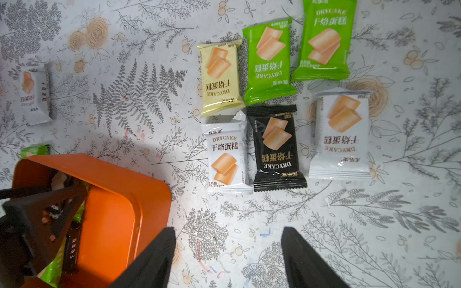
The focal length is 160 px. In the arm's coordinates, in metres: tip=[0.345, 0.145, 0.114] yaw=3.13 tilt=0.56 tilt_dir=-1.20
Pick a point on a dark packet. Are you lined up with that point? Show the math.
Dark packet: pixel (279, 174)
Spot straight below the gripper: (247, 196)
Error right in the image ≈ 0.035 m
Error up in the image ≈ 0.025 m
Image right, in the arm's axes = (cos(yaw), sin(yaw)) = (cos(3.13), sin(3.13)) = (-1.000, 0.012)
Image up, in the arm's axes = (-sin(yaw), cos(yaw)) = (-0.012, -1.000)
Move = error right × image right + error up × image up = 0.035 × (-1.000, 0.012) + 0.025 × (-0.012, -1.000) = (-0.035, -0.025) m
New position = tip + move = (0.345, 0.145) + (-0.035, -0.025) = (0.310, 0.120) m
Length of the move = √((-0.035)² + (-0.025)²) = 0.043 m
Lined up (within 0.02 m)? 0.043 ≥ 0.02, so no
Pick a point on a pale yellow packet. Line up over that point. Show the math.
Pale yellow packet: pixel (218, 54)
Spot straight below the gripper: (247, 196)
Error right in the image ≈ -0.032 m
Error up in the image ≈ 0.151 m
Image right, in the arm's axes = (cos(yaw), sin(yaw)) = (cos(3.13), sin(3.13)) = (-1.000, 0.012)
Image up, in the arm's axes = (-sin(yaw), cos(yaw)) = (-0.012, -1.000)
Move = error right × image right + error up × image up = -0.032 × (-1.000, 0.012) + 0.151 × (-0.012, -1.000) = (0.030, -0.151) m
New position = tip + move = (0.345, 0.145) + (0.030, -0.151) = (0.375, -0.006) m
Length of the move = √(0.030² + (-0.151)²) = 0.154 m
Lined up to begin with (within 0.02 m)? 0.154 ≥ 0.02, so no
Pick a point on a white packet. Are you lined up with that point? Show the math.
White packet: pixel (340, 160)
Spot straight below the gripper: (247, 196)
Error right in the image ≈ 0.093 m
Error up in the image ≈ 0.040 m
Image right, in the arm's axes = (cos(yaw), sin(yaw)) = (cos(3.13), sin(3.13)) = (-1.000, 0.012)
Image up, in the arm's axes = (-sin(yaw), cos(yaw)) = (-0.012, -1.000)
Move = error right × image right + error up × image up = 0.093 × (-1.000, 0.012) + 0.040 × (-0.012, -1.000) = (-0.093, -0.039) m
New position = tip + move = (0.345, 0.145) + (-0.093, -0.039) = (0.252, 0.106) m
Length of the move = √((-0.093)² + (-0.039)²) = 0.101 m
Lined up (within 0.02 m)? 0.101 ≥ 0.02, so no
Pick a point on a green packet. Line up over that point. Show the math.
Green packet: pixel (329, 15)
Spot straight below the gripper: (247, 196)
Error right in the image ≈ 0.082 m
Error up in the image ≈ 0.174 m
Image right, in the arm's axes = (cos(yaw), sin(yaw)) = (cos(3.13), sin(3.13)) = (-1.000, 0.012)
Image up, in the arm's axes = (-sin(yaw), cos(yaw)) = (-0.012, -1.000)
Move = error right × image right + error up × image up = 0.082 × (-1.000, 0.012) + 0.174 × (-0.012, -1.000) = (-0.084, -0.173) m
New position = tip + move = (0.345, 0.145) + (-0.084, -0.173) = (0.261, -0.028) m
Length of the move = √((-0.084)² + (-0.173)²) = 0.192 m
Lined up to begin with (within 0.02 m)? 0.192 ≥ 0.02, so no
